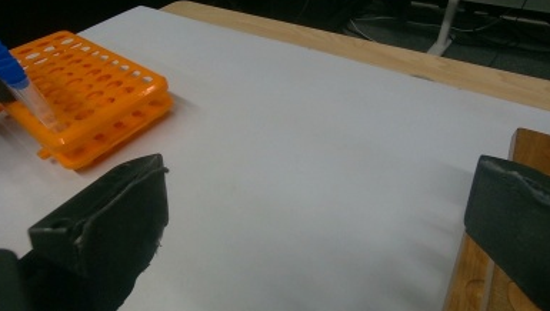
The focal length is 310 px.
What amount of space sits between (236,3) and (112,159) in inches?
58.83

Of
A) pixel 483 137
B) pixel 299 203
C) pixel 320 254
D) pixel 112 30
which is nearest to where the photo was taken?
pixel 320 254

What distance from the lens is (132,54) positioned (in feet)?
1.555

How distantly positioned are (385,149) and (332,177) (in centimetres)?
6.1

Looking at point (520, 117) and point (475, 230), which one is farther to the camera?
point (520, 117)

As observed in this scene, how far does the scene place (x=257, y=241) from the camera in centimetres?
23.8

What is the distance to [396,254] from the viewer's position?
0.219 meters

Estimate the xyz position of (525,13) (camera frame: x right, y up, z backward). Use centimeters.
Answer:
(132.8, 75.5, -158.4)

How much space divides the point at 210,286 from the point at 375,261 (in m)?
0.116

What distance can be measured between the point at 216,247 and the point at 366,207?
122 mm

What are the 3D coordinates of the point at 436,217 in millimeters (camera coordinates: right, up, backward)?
(124, -48, -235)

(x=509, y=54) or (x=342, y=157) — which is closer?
(x=342, y=157)

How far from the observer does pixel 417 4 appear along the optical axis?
1900 millimetres

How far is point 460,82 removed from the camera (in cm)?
38.3

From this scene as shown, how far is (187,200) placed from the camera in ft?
0.892

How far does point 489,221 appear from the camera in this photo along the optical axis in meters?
0.076

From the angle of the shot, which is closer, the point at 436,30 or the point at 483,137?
the point at 483,137

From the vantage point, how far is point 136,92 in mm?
313

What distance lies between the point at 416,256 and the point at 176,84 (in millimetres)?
336

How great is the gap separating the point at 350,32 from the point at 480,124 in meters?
1.645

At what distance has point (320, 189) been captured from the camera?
26.6 centimetres

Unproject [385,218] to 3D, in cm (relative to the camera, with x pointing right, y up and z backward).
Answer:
(8.5, -4.9, -23.9)

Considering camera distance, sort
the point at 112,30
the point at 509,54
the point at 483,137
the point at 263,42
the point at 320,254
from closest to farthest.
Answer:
the point at 320,254
the point at 483,137
the point at 263,42
the point at 112,30
the point at 509,54
